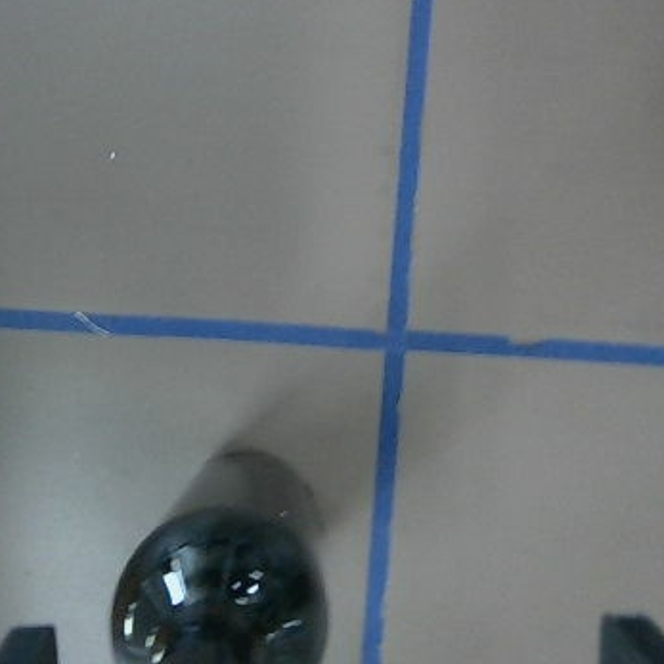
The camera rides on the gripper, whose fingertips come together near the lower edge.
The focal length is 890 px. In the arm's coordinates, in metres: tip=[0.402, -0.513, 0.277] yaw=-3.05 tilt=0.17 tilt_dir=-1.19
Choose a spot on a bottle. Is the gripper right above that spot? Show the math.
Bottle: pixel (221, 594)
Where the gripper would land: (312, 458)
Error right in the image ≈ -0.030 m
Error up in the image ≈ -0.022 m
Image right, in the arm's axes = (cos(yaw), sin(yaw)) = (cos(-3.05), sin(-3.05)) = (-0.996, -0.091)
Image up, in the arm's axes = (-sin(yaw), cos(yaw)) = (0.091, -0.996)
Move = error right · image right + error up · image up = -0.030 · (-0.996, -0.091) + (-0.022) · (0.091, -0.996) = (0.028, 0.025) m
New position = tip + move = (0.402, -0.513) + (0.028, 0.025) = (0.430, -0.488) m
Distance to move = √(0.028² + 0.025²) = 0.038 m
Lined up (within 0.02 m)? 0.038 ≥ 0.02, so no
